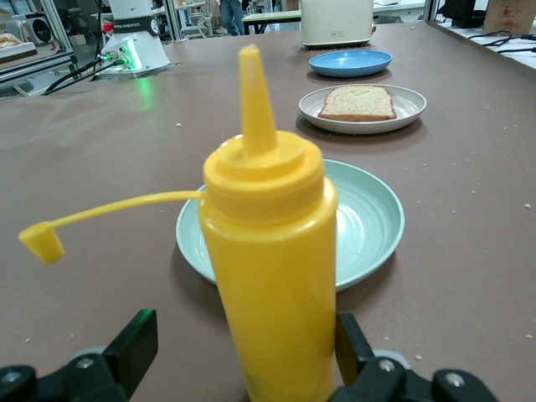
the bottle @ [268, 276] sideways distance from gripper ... right: 1 cm
